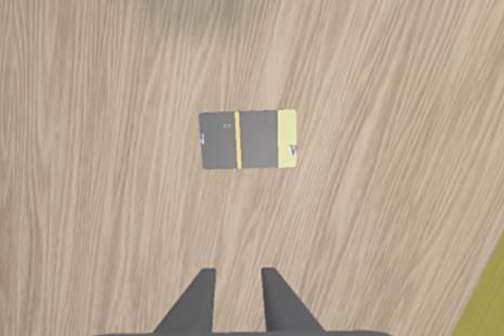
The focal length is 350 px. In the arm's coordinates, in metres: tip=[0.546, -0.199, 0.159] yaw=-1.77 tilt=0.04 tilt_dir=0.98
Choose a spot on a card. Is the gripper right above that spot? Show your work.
Card: pixel (249, 139)
Going straight down, the gripper lands at: (245, 133)
Error right in the picture ≈ 0.003 m
Error up in the picture ≈ -0.005 m
Picture right, in the arm's axes = (cos(yaw), sin(yaw)) = (cos(-1.77), sin(-1.77)) = (-0.198, -0.980)
Picture up, in the arm's axes = (-sin(yaw), cos(yaw)) = (0.980, -0.198)
Move = error right × picture right + error up × picture up = 0.003 × (-0.198, -0.980) + (-0.005) × (0.980, -0.198) = (-0.005, -0.002) m
Goal = tip + move = (0.546, -0.199) + (-0.005, -0.002) = (0.541, -0.201) m
Distance to move = √((-0.005)² + (-0.002)²) = 0.005 m
Lined up (within 0.02 m)? 0.005 < 0.02, so yes
